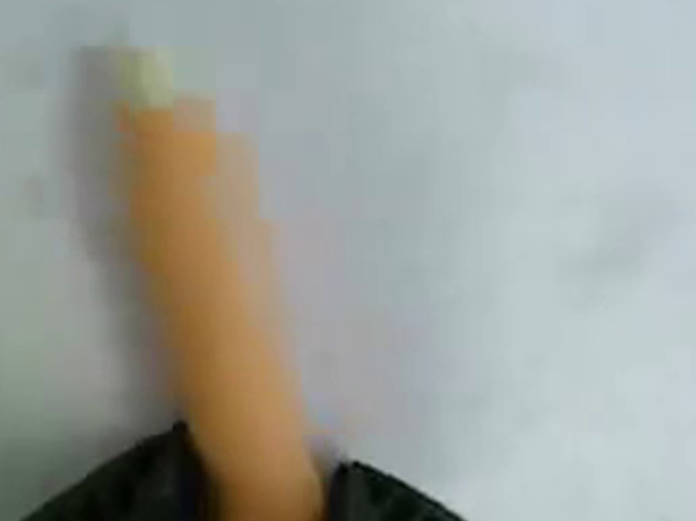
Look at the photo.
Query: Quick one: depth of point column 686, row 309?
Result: 0.127 metres
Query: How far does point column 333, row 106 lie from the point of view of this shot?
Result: 0.116 metres
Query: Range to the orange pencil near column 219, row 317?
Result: 0.118 metres
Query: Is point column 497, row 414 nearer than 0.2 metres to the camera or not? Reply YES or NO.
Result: YES
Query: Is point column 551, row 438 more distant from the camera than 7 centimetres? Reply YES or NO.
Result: YES
